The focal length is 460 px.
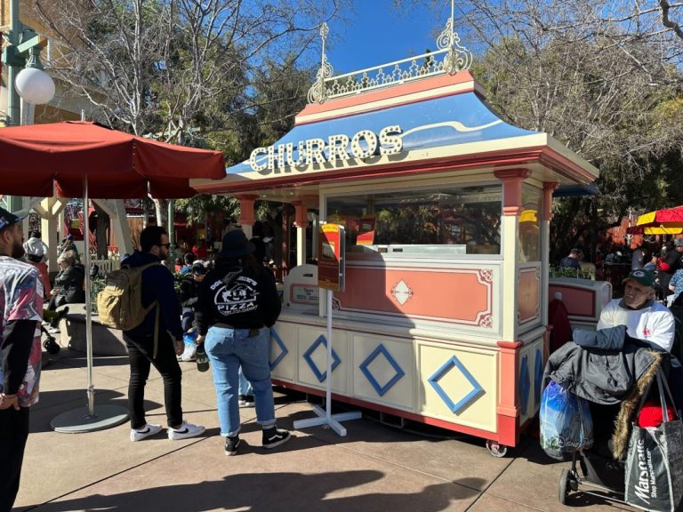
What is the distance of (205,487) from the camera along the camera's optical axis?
3.24m

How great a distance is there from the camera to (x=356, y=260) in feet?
15.2

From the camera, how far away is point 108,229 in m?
26.6

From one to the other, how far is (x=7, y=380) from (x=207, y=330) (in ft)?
5.39

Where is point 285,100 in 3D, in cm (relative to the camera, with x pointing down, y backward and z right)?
(-419, -1228, -149)

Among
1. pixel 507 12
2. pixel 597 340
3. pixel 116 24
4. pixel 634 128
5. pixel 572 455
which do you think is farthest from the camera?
pixel 634 128

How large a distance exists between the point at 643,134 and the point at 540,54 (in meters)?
4.92

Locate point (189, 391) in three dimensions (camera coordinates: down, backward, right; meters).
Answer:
(1.57, -5.29, -1.75)

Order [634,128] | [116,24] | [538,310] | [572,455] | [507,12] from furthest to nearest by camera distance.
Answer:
[634,128] → [116,24] → [507,12] → [538,310] → [572,455]

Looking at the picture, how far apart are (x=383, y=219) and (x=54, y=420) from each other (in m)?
3.69

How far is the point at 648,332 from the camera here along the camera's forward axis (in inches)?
136

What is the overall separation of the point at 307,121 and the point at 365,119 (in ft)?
2.96

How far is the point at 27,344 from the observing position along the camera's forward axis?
2303mm

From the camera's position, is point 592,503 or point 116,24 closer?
point 592,503

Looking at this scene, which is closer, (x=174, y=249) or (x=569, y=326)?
(x=569, y=326)

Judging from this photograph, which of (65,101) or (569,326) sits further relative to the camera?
(65,101)

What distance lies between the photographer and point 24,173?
15.3 ft

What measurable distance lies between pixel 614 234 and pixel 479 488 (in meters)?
30.5

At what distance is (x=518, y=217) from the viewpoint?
371 centimetres

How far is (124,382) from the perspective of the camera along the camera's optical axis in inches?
221

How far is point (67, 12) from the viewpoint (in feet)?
29.7

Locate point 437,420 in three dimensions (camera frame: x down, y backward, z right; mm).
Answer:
(1439, -3988, 834)

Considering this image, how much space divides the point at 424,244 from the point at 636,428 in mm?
2185
